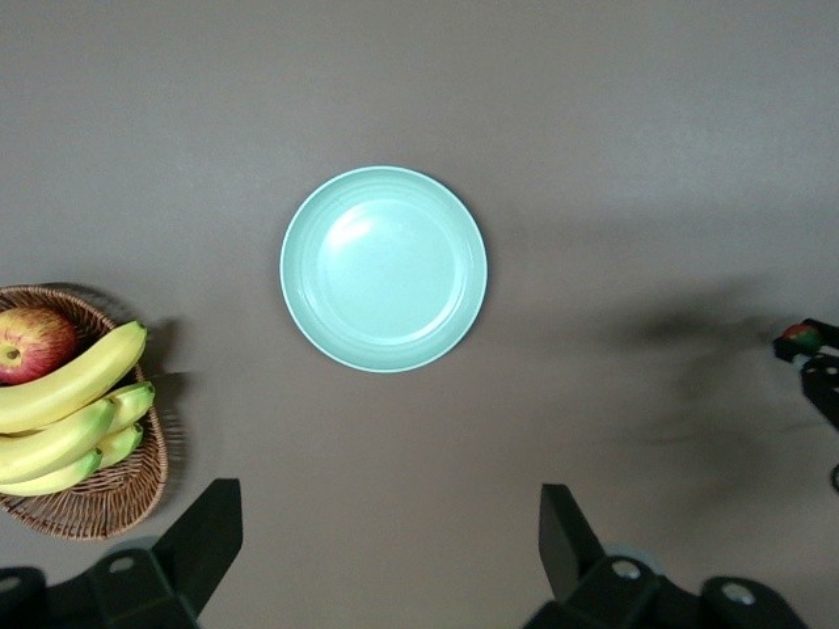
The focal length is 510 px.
**With a barrier placed midway between the red-yellow apple and the held strawberry at (801, 341), which side of it in the image, right or left, would the arm reach to grab the red-yellow apple?**
left

**If this image were rotated 180 degrees, on which side of the red-yellow apple would the held strawberry at (801, 341) be, left or right?**
left

